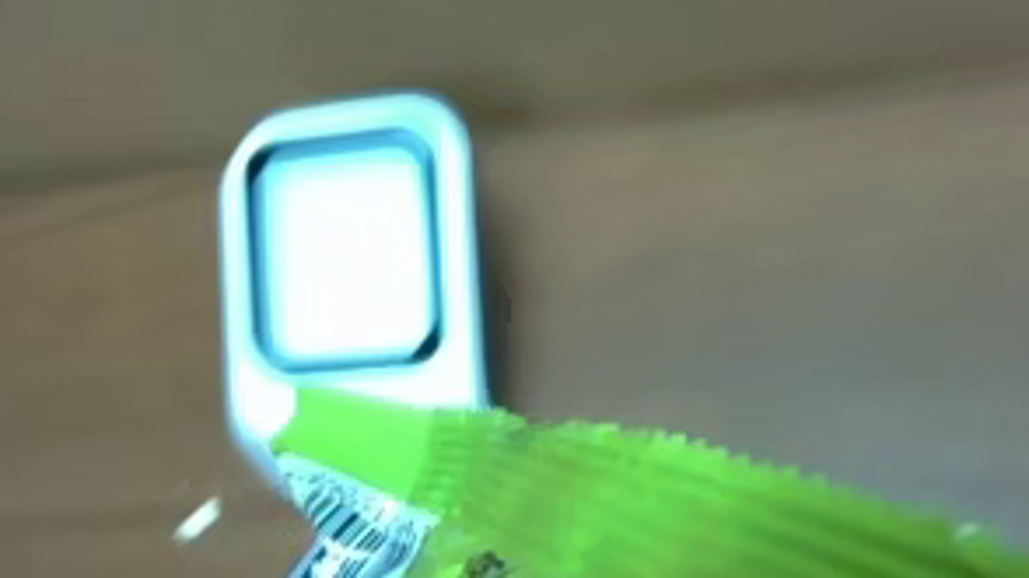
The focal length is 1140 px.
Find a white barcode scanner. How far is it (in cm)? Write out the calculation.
Pixel: (344, 197)
Opposite edges: (226, 292), (478, 272)
Size in pixels = √((478 - 226)² + (292 - 272)²) = 253 px
Real size ≈ 9.1 cm
Distance = focal length × real size / size in pixels = 1140 × 9.1 / 253 = 41.0 cm
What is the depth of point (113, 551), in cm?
46.4
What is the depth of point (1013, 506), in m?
0.379
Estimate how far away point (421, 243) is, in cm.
38.5
